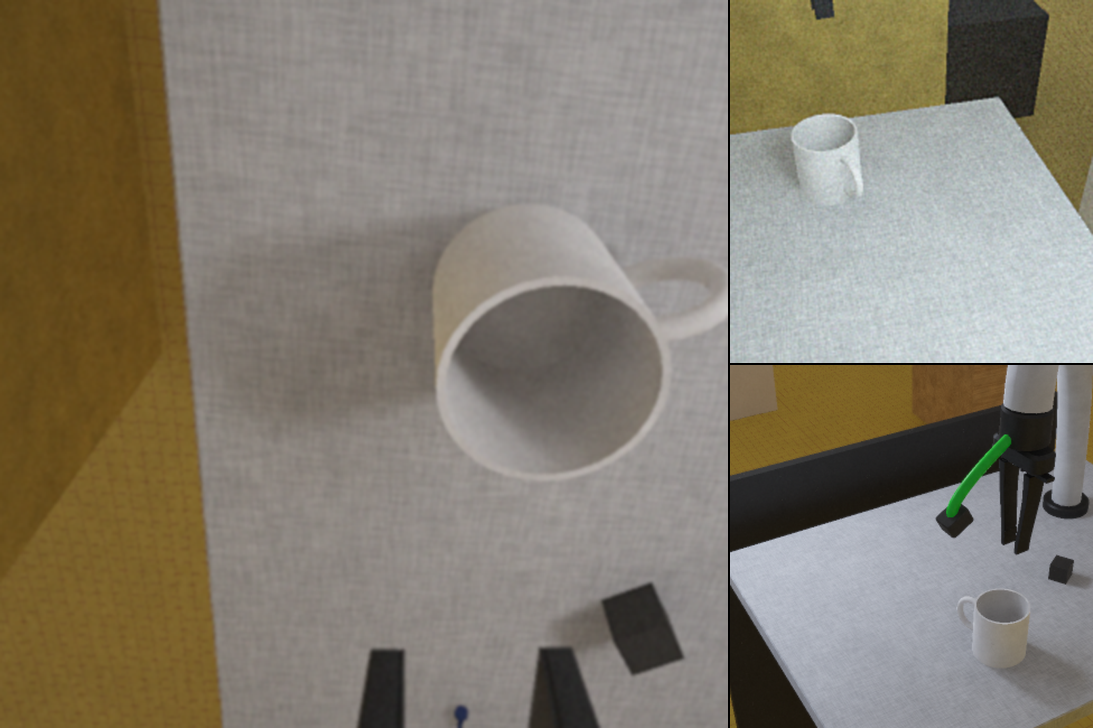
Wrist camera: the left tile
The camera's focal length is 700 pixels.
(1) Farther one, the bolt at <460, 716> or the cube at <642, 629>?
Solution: The bolt.
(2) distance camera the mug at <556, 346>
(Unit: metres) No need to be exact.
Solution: About 0.33 metres.
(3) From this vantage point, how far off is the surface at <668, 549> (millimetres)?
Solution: About 388 millimetres.
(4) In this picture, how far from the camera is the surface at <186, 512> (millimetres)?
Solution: About 1546 millimetres.
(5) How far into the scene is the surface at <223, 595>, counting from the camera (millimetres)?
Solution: About 426 millimetres.
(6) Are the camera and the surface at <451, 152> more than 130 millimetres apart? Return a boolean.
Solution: True
